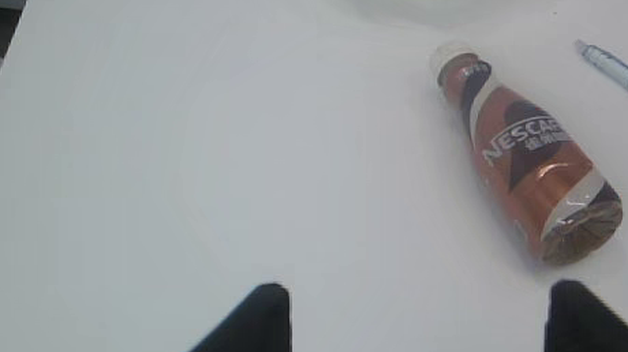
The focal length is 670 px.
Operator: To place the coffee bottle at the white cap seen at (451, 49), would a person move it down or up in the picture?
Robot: up
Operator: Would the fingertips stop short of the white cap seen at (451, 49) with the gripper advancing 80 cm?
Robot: No
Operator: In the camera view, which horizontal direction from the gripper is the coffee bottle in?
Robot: right
